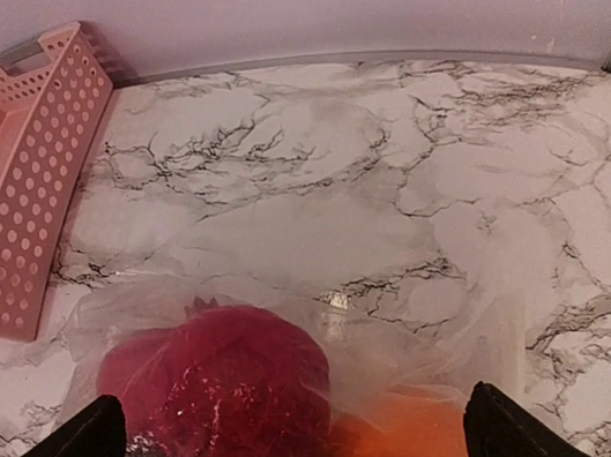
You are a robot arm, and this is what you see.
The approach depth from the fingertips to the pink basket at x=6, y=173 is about 16.9 centimeters.
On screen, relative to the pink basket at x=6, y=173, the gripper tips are lower.
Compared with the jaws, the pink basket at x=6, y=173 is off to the left.
